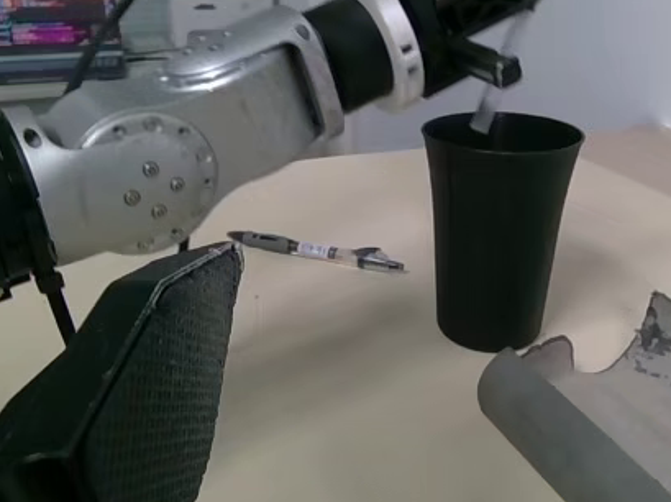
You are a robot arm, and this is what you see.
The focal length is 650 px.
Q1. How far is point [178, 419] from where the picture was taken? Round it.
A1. 8 centimetres.

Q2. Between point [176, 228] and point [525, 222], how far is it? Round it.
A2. 16 centimetres.

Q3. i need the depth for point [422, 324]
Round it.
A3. 38 centimetres.

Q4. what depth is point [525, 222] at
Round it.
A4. 31 centimetres.

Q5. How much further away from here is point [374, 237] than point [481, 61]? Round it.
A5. 22 centimetres.

